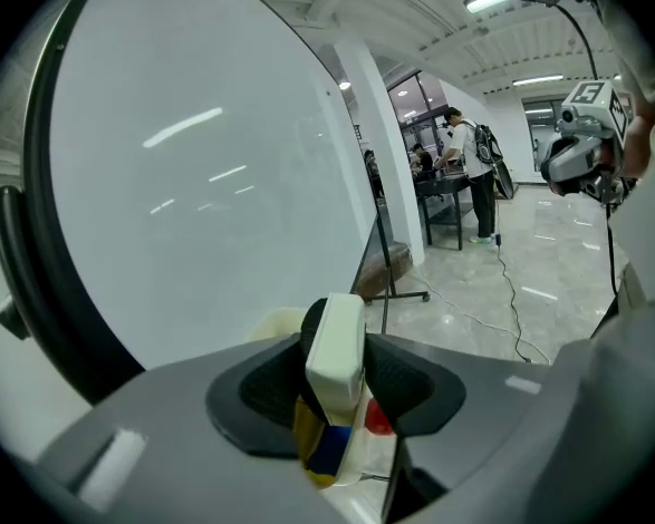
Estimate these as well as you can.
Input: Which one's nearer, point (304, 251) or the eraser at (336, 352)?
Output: eraser at (336, 352)
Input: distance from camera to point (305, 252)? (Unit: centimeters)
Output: 25.0
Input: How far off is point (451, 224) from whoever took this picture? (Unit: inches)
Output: 65.4
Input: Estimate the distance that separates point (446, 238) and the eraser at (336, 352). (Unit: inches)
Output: 102.9
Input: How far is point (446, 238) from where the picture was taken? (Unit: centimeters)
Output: 204.6
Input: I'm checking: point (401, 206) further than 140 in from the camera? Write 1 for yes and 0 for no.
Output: 0
